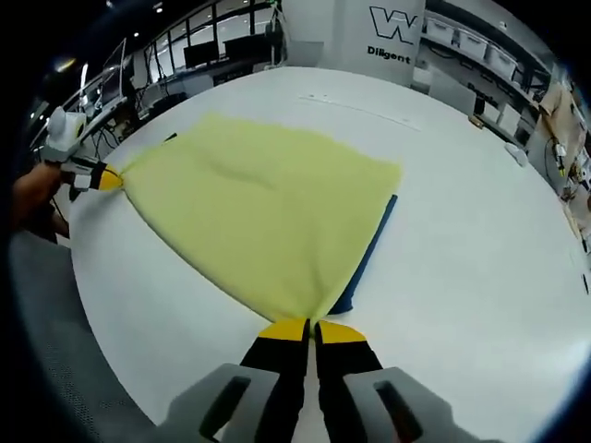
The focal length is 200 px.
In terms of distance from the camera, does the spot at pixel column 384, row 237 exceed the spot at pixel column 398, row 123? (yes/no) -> no
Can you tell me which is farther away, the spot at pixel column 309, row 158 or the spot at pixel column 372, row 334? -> the spot at pixel column 309, row 158
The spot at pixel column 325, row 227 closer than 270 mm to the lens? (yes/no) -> yes
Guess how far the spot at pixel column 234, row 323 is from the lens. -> 120 mm
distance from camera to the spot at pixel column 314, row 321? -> 114 mm
